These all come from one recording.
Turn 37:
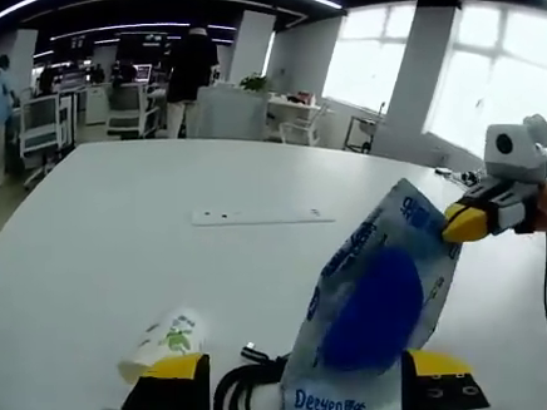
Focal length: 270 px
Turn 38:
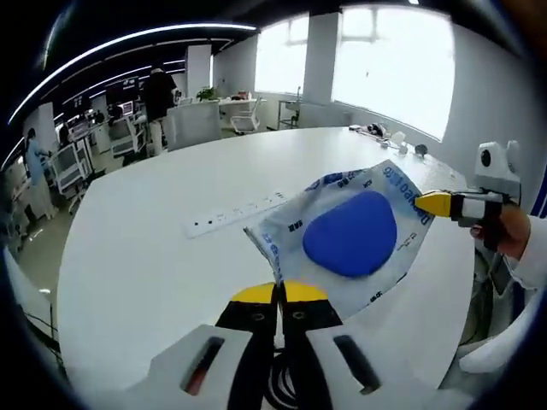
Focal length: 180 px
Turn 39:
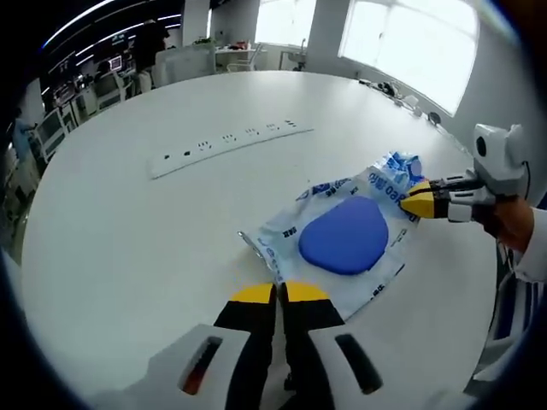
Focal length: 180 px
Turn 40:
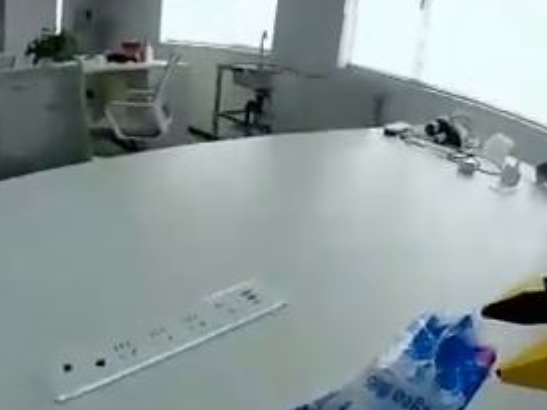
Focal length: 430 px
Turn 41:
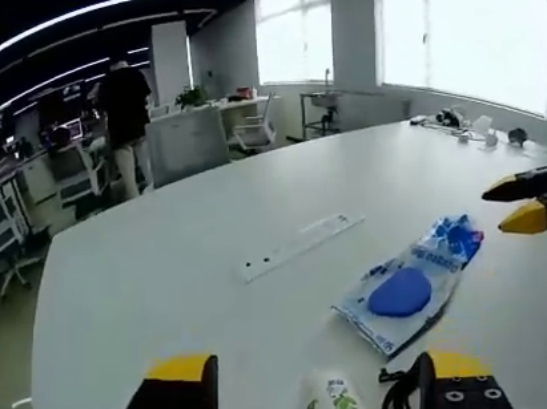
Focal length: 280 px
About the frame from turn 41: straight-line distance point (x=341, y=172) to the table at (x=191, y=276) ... 551 mm
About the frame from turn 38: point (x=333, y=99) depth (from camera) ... 2369 mm
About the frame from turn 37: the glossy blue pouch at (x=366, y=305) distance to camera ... 187 mm
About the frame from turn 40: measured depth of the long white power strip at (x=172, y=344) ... 401 mm
